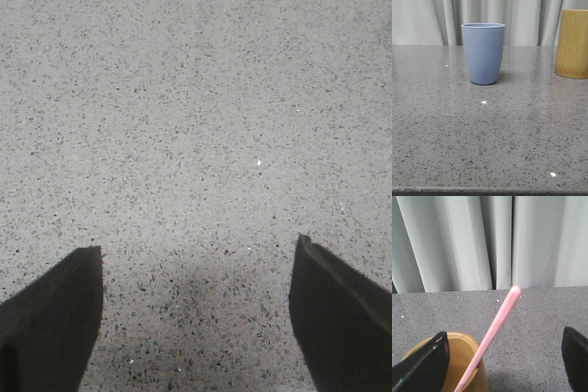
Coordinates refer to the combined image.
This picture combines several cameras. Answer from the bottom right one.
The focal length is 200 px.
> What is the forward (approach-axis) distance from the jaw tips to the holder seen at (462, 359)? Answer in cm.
9.6 centimetres forward.
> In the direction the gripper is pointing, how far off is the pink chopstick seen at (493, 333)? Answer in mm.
About 39 millimetres.
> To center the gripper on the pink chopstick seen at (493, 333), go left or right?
Left, no doubt.
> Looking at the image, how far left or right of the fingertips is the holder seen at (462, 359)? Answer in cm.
5.2 centimetres to the left.
